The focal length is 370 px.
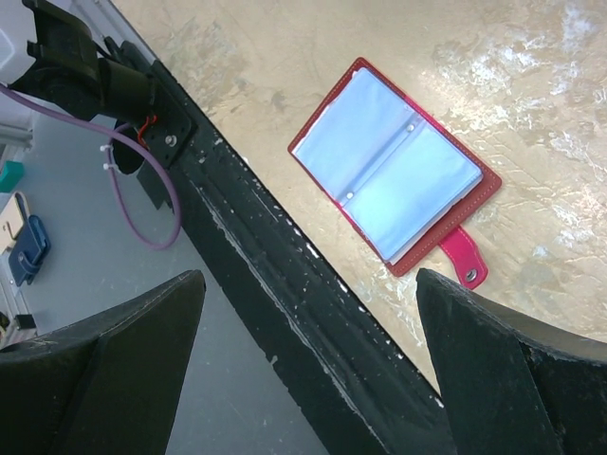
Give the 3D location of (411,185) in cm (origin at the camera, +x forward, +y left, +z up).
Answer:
(27.8, -7.5, 3.6)

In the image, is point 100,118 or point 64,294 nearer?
point 100,118

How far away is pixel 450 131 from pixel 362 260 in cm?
12.1

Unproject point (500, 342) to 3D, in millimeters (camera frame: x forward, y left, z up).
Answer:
(84, -43, -25)

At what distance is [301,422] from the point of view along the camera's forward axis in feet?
1.100

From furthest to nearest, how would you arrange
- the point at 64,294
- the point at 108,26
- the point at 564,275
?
1. the point at 64,294
2. the point at 108,26
3. the point at 564,275

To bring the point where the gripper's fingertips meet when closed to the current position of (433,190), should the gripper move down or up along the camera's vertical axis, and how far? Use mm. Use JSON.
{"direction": "up", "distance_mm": 49}

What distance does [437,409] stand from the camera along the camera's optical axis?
0.274 m

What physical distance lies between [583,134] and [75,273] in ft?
2.096

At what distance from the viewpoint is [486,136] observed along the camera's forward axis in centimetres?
26.0

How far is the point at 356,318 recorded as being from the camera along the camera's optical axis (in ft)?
1.021

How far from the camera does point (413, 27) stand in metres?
0.289

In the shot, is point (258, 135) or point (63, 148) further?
point (63, 148)

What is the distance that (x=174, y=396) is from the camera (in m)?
0.119

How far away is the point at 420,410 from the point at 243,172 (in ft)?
0.883

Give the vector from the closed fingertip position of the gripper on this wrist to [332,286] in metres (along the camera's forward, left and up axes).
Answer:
(0.175, -0.020, -0.028)

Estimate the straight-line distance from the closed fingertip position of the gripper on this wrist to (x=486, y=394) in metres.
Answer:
0.077

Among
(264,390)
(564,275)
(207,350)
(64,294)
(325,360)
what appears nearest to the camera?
(564,275)

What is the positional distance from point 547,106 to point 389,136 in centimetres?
10.6

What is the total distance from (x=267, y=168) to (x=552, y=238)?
247 mm

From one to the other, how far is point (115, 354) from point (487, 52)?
11.37 inches

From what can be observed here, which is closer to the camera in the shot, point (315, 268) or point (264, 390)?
point (315, 268)

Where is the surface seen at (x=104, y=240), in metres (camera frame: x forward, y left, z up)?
(0.520, 0.289, -0.010)

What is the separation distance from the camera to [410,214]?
277 mm

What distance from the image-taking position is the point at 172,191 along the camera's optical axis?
42.8 cm

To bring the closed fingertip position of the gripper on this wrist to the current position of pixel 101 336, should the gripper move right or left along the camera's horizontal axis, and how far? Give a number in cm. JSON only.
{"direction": "left", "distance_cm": 4.3}

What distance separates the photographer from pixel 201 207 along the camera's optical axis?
16.17 inches
